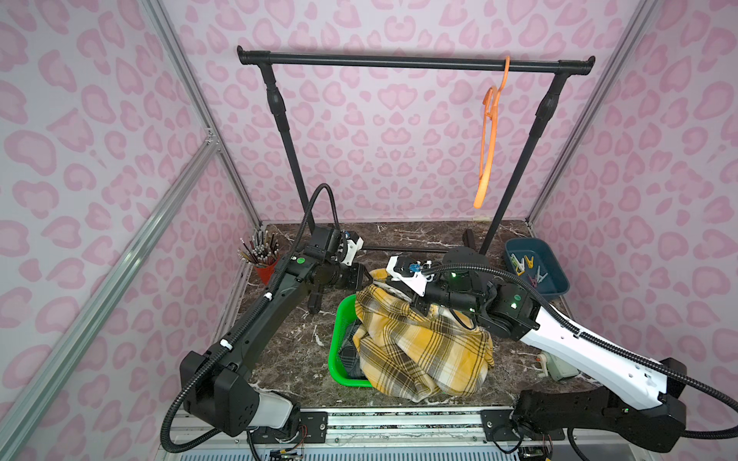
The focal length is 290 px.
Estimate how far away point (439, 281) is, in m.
0.546
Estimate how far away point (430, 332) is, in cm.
71.7
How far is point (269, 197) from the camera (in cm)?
118.5
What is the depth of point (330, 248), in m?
0.626
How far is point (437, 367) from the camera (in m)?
0.671
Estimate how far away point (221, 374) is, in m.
0.402
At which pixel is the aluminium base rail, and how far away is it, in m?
(350, 429), 0.765 m
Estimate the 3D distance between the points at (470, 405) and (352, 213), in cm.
83.2
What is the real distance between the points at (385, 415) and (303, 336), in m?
0.340
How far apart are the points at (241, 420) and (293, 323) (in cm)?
52.1
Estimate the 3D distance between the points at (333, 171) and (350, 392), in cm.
75.7
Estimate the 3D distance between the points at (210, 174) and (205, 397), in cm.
75.6
